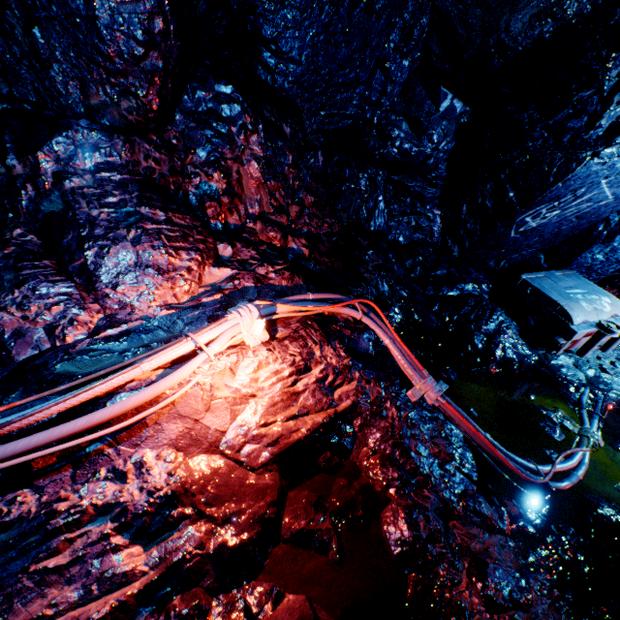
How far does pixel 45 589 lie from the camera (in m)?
1.46

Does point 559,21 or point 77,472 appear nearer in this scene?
point 77,472

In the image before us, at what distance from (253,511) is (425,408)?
1837 mm

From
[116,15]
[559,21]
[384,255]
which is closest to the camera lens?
[116,15]

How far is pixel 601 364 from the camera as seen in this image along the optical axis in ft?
14.8

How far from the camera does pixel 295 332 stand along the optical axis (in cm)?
278

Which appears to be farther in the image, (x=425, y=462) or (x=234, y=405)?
(x=425, y=462)

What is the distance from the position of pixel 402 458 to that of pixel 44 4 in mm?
4161

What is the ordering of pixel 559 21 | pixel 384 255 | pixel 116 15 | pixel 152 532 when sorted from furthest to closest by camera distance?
pixel 384 255 → pixel 559 21 → pixel 116 15 → pixel 152 532

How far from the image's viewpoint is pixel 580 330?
13.9ft

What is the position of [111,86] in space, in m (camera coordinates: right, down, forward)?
(-1.60, -1.80, 2.50)

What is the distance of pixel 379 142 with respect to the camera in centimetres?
371

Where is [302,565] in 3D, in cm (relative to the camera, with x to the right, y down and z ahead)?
(-4, 151, 184)

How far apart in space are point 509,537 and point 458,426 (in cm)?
83

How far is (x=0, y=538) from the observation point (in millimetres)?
1520

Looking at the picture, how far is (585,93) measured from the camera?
2.92 m

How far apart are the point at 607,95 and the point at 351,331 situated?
10.8 feet

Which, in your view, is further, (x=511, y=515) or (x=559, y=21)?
(x=559, y=21)

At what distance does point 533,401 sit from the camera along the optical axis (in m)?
3.69

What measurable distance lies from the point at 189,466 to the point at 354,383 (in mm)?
1463

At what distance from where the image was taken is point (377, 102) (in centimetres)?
331

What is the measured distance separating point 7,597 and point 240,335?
175cm

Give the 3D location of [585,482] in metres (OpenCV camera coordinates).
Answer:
(2.51, 1.58, 2.83)
